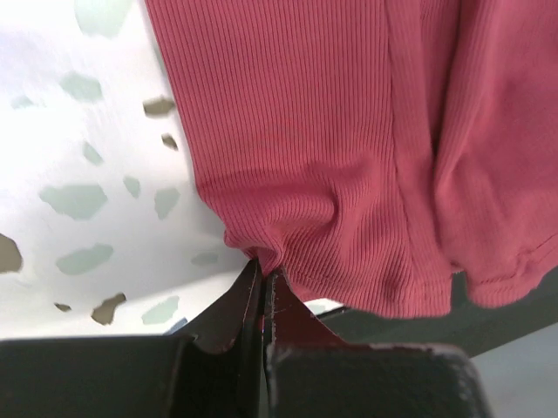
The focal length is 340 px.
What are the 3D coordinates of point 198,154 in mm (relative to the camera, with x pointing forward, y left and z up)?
(123, 31, 21)

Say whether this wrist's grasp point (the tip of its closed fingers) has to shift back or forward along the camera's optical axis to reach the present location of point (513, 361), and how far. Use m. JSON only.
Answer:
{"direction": "forward", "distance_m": 0.187}

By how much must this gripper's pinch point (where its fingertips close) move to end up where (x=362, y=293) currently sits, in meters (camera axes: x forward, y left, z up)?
(0.002, -0.042, -0.011)

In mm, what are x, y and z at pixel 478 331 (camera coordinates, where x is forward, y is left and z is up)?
(270, -155, -96)

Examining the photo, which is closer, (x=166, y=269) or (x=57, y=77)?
(x=57, y=77)

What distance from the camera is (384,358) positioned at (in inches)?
1.25

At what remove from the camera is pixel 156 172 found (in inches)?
4.88

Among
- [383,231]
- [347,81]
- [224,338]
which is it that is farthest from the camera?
[383,231]

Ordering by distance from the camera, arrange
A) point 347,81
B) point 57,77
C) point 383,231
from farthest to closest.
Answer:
point 383,231, point 347,81, point 57,77

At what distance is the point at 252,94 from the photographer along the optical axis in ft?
0.384

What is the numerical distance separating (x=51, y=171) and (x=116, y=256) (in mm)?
41

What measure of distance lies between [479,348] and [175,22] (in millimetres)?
323

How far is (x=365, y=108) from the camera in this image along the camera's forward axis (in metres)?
0.130

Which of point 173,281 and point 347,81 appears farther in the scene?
point 173,281

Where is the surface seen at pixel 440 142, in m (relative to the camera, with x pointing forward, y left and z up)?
(0.138, -0.064, 0.028)

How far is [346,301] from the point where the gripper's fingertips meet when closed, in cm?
3.9

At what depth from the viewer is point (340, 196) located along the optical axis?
0.133 metres

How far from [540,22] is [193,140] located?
0.475ft

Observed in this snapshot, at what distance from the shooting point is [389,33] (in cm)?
11.9

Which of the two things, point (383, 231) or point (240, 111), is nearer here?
point (240, 111)

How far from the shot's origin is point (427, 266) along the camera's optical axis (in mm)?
150

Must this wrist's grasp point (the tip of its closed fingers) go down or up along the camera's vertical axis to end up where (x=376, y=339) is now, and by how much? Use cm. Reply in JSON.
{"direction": "down", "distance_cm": 6.0}

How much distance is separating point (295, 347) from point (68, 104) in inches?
4.28

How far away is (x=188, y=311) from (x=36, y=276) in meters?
0.064

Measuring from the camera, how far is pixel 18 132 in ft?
0.339

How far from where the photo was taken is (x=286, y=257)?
0.140 metres
